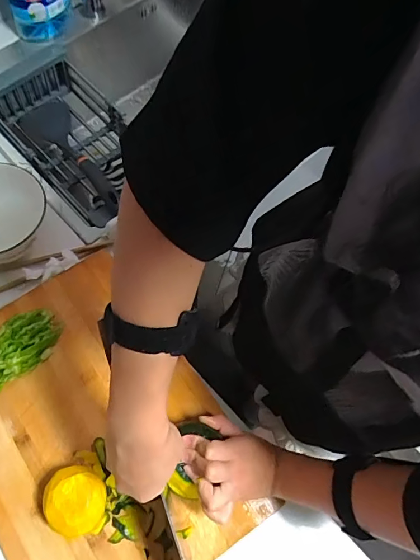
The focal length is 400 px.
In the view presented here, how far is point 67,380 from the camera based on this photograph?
494 millimetres

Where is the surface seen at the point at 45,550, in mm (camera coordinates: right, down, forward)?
(-192, 313, 410)

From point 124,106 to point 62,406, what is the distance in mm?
768

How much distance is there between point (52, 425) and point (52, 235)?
28.6 centimetres

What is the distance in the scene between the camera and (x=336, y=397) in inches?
17.22

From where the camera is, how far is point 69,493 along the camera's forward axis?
1.313 feet

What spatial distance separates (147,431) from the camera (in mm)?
305

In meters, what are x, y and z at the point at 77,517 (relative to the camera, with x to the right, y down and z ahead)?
(-0.146, 0.258, 0.392)

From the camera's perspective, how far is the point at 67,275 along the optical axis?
1.830ft

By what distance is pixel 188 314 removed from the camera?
0.298 m

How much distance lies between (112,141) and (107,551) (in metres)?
0.695

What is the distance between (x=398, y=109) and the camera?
0.230m

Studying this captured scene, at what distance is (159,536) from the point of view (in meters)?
0.436

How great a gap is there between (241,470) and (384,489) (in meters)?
0.134

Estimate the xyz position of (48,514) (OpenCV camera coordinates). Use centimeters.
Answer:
(-17.9, 25.8, 39.2)

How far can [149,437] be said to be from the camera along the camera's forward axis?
30.7 cm
